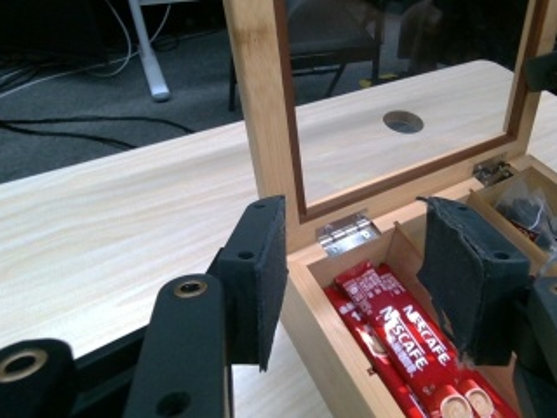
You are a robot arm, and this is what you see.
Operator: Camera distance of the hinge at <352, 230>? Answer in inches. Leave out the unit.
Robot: 9.4
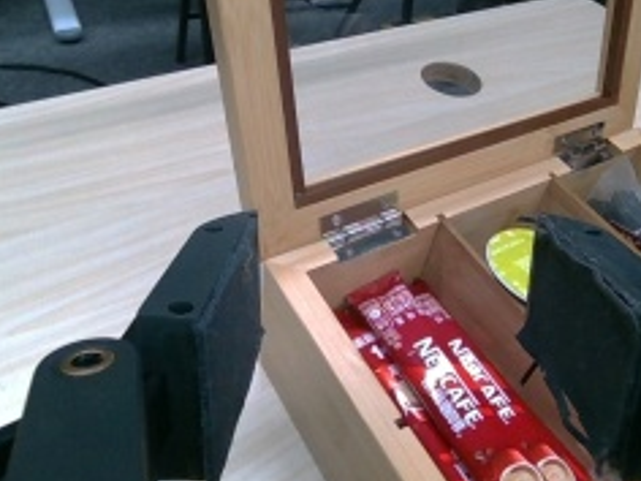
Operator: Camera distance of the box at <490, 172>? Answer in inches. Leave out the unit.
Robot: 10.9
